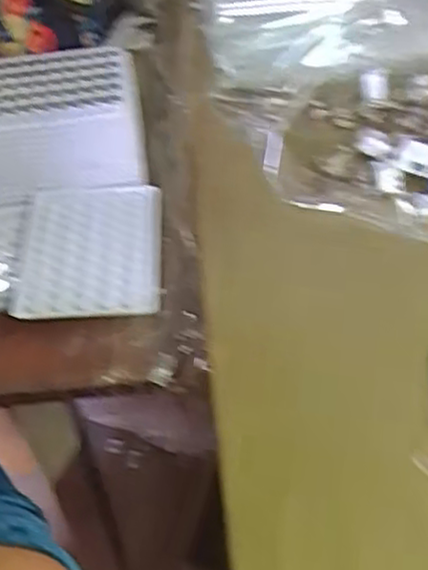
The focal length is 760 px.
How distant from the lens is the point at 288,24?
2.264 ft

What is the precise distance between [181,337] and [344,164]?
0.538 ft

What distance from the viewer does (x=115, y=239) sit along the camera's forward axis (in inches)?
21.90

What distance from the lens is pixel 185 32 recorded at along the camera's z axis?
2.372 feet

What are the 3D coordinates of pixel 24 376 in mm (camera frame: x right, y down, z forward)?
(-125, 61, 502)

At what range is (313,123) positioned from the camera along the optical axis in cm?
60.4

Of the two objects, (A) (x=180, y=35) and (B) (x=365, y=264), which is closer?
(B) (x=365, y=264)

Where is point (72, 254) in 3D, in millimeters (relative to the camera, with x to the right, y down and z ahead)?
(-101, -22, 547)

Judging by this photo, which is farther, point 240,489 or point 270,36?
point 270,36

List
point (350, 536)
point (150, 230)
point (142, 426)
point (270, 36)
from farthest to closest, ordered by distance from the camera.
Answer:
1. point (142, 426)
2. point (270, 36)
3. point (150, 230)
4. point (350, 536)

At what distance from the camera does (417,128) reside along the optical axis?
544mm

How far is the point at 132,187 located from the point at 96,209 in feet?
0.104

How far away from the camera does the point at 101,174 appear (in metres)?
0.575

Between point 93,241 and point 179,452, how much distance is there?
74.3 centimetres

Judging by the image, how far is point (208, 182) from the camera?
53.2 centimetres

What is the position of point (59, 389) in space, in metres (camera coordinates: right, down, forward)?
(-0.100, 0.067, 0.491)

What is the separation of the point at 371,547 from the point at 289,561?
0.132ft

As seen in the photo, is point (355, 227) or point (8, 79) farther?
point (8, 79)

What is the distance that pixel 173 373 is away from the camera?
0.494 m

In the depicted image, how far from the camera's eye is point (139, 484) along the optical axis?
1254 mm

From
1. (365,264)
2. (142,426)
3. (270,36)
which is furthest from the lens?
(142,426)

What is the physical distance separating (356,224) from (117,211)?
185mm

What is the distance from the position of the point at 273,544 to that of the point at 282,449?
1.98 inches
